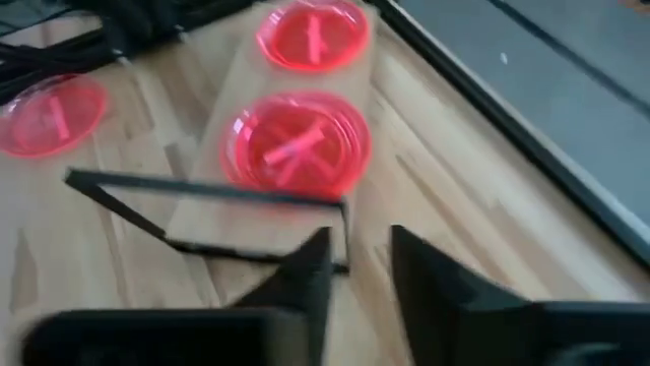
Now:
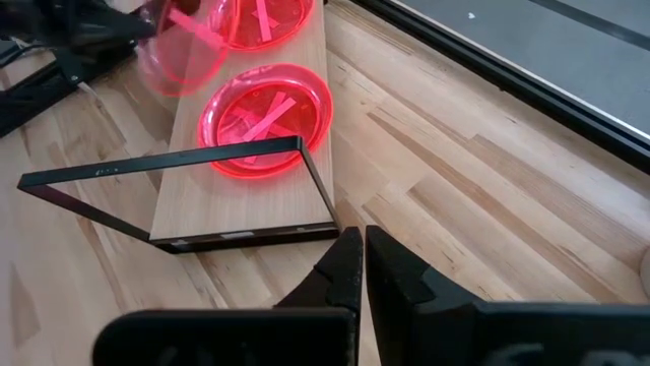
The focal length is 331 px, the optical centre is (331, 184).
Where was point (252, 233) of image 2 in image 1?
[265, 255]
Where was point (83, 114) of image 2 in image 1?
[118, 88]
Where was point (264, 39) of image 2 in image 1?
[311, 60]
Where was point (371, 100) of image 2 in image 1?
[402, 143]
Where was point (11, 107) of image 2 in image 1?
[49, 67]
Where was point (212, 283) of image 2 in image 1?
[214, 288]
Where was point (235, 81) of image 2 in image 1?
[273, 98]
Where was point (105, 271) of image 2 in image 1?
[111, 255]
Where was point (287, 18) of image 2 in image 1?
[338, 43]
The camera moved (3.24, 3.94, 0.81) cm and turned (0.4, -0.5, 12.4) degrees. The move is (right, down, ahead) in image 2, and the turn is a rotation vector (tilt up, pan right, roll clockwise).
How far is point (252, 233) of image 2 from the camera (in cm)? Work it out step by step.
Match in image 1: (265, 255)
Lens distortion: small
Corrected for the turn = (265, 255) rotated by (-0.4, 0.5, -12.4) degrees = (285, 270)
Disparity in y = 270 - 233 = 37 px
Pixels from centre = 270 - 184 = 86 px
Depth = (focal length * move down - pixels from centre * move ahead) / disparity = (331 * 3.94 - 86 * 0.81) / 37 = (1304.14 - 69.66) / 37 = 1234.48 / 37 = 33.4 cm
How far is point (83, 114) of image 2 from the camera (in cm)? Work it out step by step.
Match in image 1: (118, 88)
Lens distortion: small
Corrected for the turn = (118, 88) rotated by (-0.4, 0.5, -12.4) degrees = (107, 138)
Disparity in x = 107 - 83 = 24 px
Pixels from centre = 107 - 331 = -224 px
Depth = (focal length * move right - pixels from centre * move ahead) / disparity = (331 * 3.24 - (-224) * 0.81) / 24 = (1072.44 - (-181.44)) / 24 = 1253.88 / 24 = 52.2 cm
